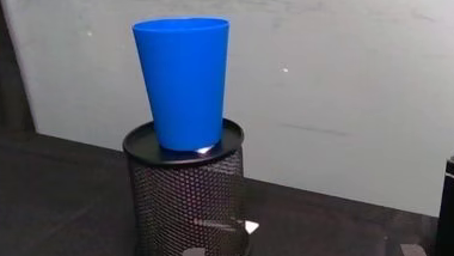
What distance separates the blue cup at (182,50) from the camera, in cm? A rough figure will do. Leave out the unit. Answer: 28
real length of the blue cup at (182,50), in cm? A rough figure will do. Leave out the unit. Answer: 9
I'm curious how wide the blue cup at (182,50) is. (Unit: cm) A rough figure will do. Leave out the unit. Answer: 5
